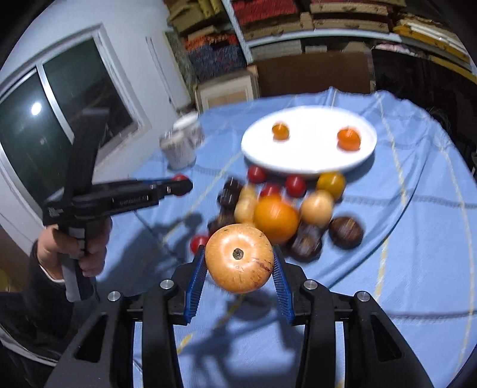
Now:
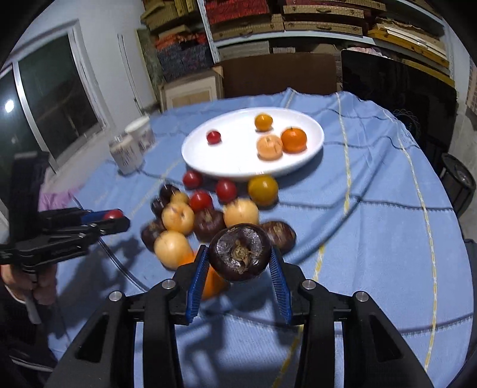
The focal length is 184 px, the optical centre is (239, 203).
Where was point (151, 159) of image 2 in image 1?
[203, 155]
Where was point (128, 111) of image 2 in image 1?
[163, 111]
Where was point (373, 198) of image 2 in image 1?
[423, 194]
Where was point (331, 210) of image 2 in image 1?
[389, 205]
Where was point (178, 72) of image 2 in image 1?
[211, 73]
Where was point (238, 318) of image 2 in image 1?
hidden
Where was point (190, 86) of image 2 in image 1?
[226, 86]
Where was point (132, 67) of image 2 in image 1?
[164, 68]
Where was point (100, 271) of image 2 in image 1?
[155, 267]
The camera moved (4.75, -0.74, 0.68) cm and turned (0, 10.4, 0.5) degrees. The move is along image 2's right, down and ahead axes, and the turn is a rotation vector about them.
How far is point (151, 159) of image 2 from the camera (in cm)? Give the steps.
Same point in image 1: (203, 155)
Lens distortion: too large to triangulate
Depth ≈ 39.5 cm
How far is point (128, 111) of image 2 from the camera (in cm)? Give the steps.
Same point in image 1: (163, 111)
Lens distortion: too large to triangulate
Depth ≈ 119.3 cm
